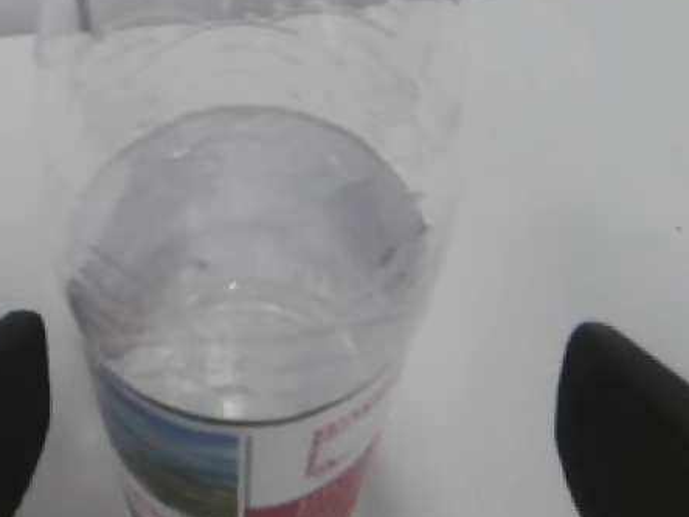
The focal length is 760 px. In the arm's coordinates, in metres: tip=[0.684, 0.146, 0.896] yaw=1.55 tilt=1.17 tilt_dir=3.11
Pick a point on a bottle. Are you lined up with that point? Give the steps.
Bottle: at (253, 239)
Where the gripper would land if lowered straight down: below the picture
Offset right in the picture ≈ -0.016 m
Offset up in the picture ≈ 0.119 m
Picture right, in the arm's axes = (cos(yaw), sin(yaw)) = (cos(1.55), sin(1.55)) = (0.021, 1.000)
Picture up, in the arm's axes = (-sin(yaw), cos(yaw)) = (-1.000, 0.021)
Move = offset right * picture right + offset up * picture up = -0.016 * (0.021, 1.000) + 0.119 * (-1.000, 0.021) = (-0.119, -0.014) m
New position = tip + move = (0.684, 0.146) + (-0.119, -0.014) = (0.565, 0.132) m
Distance to move = sqrt((-0.119)^2 + (-0.014)^2) = 0.120 m
Lined up (within 0.02 m)? 0.120 >= 0.02, so no
